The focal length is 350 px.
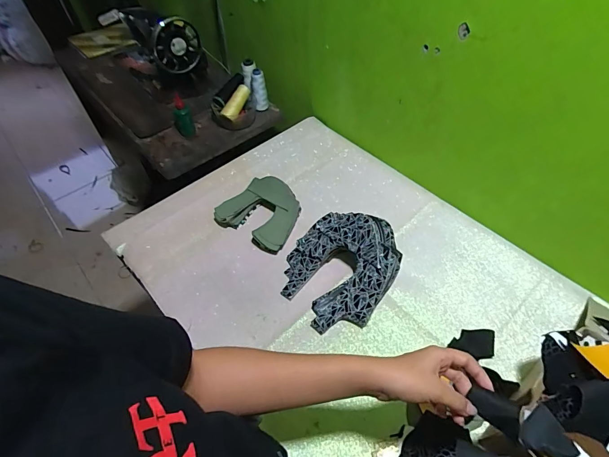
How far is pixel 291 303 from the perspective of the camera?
0.648 m

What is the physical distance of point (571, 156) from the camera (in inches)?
22.39

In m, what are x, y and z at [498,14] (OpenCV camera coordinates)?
(0.289, -0.319, 0.525)

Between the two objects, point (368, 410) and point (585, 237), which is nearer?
point (368, 410)

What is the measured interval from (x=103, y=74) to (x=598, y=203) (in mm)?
1272

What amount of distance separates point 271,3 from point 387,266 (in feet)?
2.292

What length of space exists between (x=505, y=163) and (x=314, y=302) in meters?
0.443

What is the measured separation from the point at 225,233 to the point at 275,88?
0.558 metres

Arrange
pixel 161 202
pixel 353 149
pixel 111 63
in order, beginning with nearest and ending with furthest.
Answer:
pixel 161 202 → pixel 353 149 → pixel 111 63

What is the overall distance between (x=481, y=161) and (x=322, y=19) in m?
0.463

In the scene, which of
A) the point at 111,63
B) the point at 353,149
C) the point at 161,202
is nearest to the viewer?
the point at 161,202

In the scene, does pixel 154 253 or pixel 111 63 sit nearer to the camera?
pixel 154 253

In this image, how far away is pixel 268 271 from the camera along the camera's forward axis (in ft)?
2.267

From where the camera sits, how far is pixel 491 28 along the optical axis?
54.1 cm

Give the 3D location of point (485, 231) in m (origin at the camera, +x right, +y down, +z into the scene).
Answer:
(0.381, 0.006, 0.743)

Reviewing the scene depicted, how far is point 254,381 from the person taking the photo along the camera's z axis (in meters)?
0.371

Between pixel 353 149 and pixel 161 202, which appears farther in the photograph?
pixel 353 149

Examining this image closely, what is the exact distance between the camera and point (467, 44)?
575 millimetres

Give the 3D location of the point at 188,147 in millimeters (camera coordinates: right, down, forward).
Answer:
(-306, -214, 932)

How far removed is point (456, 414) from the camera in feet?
1.235

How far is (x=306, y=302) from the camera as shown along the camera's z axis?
64.9cm

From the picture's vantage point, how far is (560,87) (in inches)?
20.88

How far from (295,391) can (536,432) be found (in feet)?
0.952
